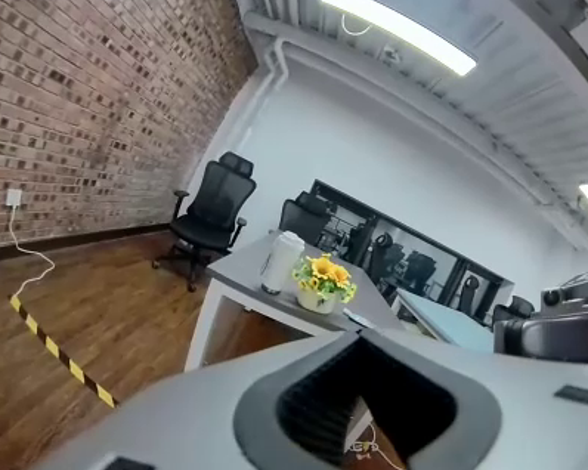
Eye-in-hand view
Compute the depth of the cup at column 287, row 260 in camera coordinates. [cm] The cup at column 287, row 260 sits about 71.0 centimeters away.
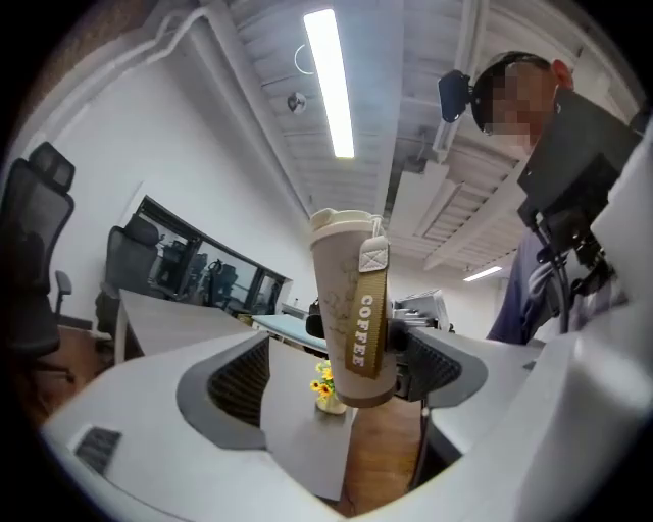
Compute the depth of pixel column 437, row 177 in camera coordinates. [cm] Pixel column 437, row 177 sits about 144.3 centimeters away.
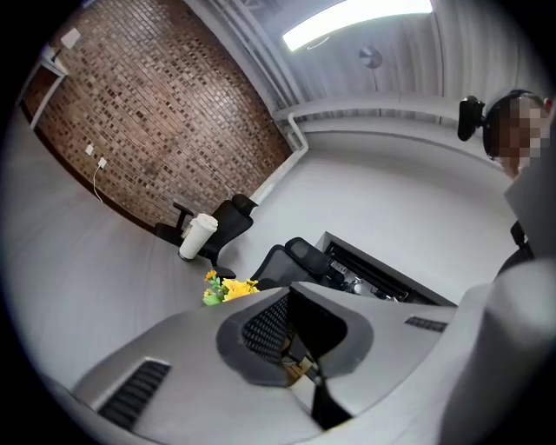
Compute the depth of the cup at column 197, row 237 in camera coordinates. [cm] The cup at column 197, row 237 sits about 42.9 centimeters away.
